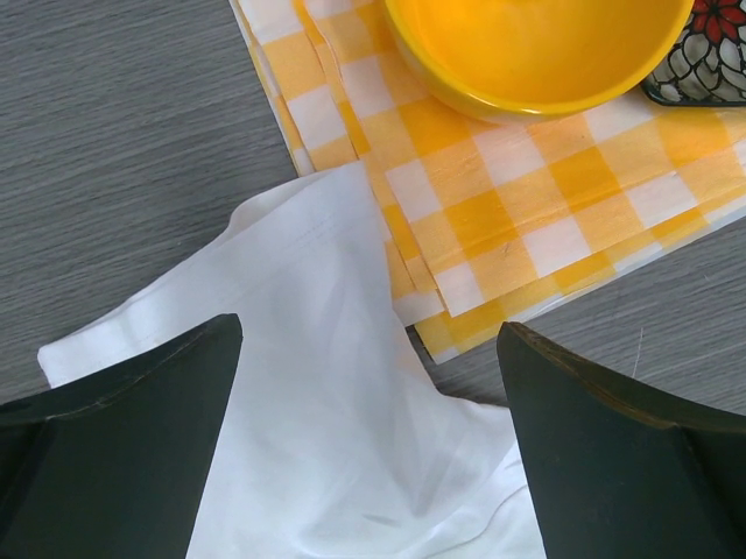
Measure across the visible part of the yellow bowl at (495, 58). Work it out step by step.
Physical size ≈ 8.6 cm
Opposite edges: (407, 60), (659, 60)
Apparent size = 659 - 407 = 252 px
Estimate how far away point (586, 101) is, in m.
0.152
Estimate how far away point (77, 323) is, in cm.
20.2
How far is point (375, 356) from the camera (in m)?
0.190
